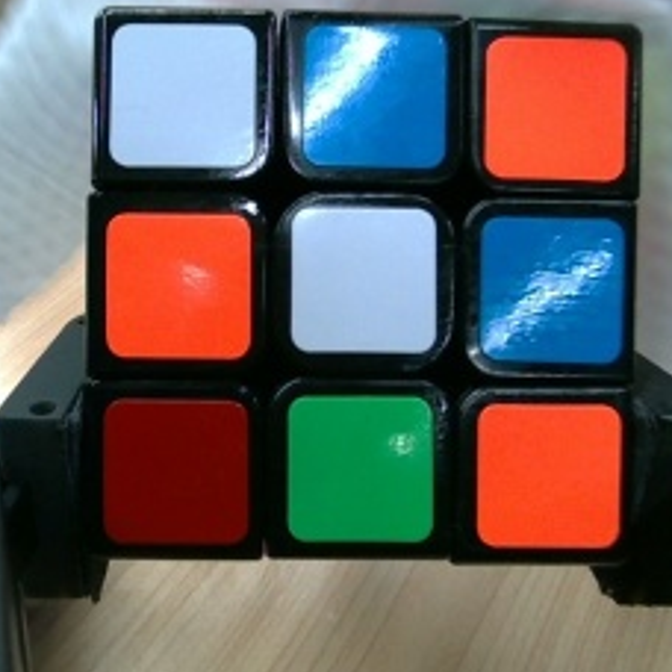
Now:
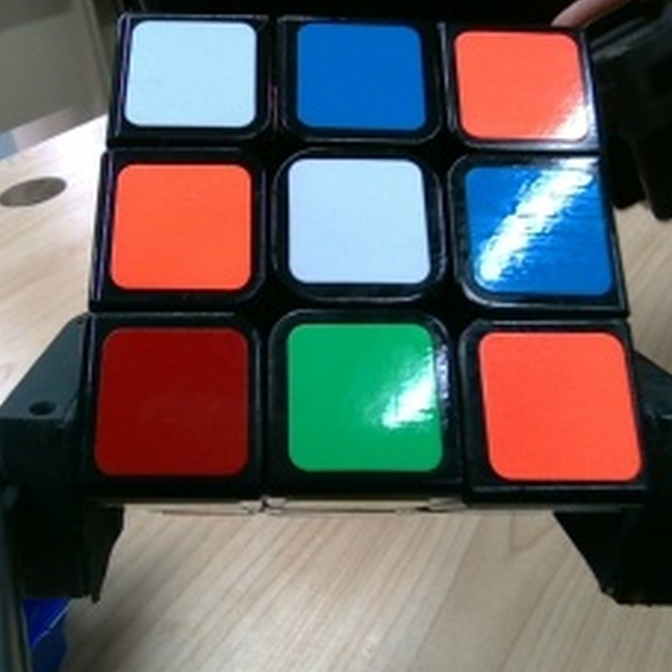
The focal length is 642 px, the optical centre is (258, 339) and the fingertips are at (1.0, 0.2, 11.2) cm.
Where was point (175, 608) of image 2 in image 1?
[128, 575]
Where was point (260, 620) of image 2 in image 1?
[220, 586]
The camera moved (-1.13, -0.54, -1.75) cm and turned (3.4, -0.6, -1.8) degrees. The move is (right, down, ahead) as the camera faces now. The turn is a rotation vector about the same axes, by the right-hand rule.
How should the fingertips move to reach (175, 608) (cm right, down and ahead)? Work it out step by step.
In image 1: (128, 575)
Lens distortion: small
Without the rotation = (128, 575) rotated by (-3.4, 0.6, 1.8) degrees = (124, 614)
Shift in x = 124 - 175 = -51 px
Pixels from centre = 124 - 258 = -134 px
Depth = (focal length × move right - pixels from centre × move ahead) / shift = (642 × (-1.13) - (-134) × (-1.75)) / (-51) = (-725.46 - 234.5) / (-51) = -959.96 / (-51) = 18.8 cm
Right of the camera = (x - centre x) × depth / focal length = (175 - 258) × 18.8 / 642 = -2.4 cm
Down from the camera = (y - centre y) × depth / focal length = (608 - 339) × 18.8 / 642 = 7.9 cm
From the fingertips = (right, down, depth) - fingertips = (-2.4, 7.9, 18.8) - (1.0, 0.2, 11.2) = (-3.4, 7.7, 7.6) cm
Between the fingers? no
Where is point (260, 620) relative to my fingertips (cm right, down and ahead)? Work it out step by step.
In image 1: (220, 586)
Lens distortion: small
Without the rotation = (220, 586) rotated by (-3.4, 0.6, 1.8) degrees = (217, 629)
Shift in x = 217 - 260 = -43 px
Pixels from centre = 217 - 258 = -41 px
Depth = (focal length × move right - pixels from centre × move ahead) / shift = (642 × (-1.13) - (-41) × (-1.75)) / (-43) = (-725.46 - 71.75) / (-43) = -797.21 / (-43) = 18.5 cm
Right of the camera = (x - centre x) × depth / focal length = (260 - 258) × 18.5 / 642 = 0.1 cm
Down from the camera = (y - centre y) × depth / focal length = (620 - 339) × 18.5 / 642 = 8.1 cm
From the fingertips = (right, down, depth) - fingertips = (0.1, 8.1, 18.5) - (1.0, 0.2, 11.2) = (-0.9, 7.9, 7.3) cm
Between the fingers? no
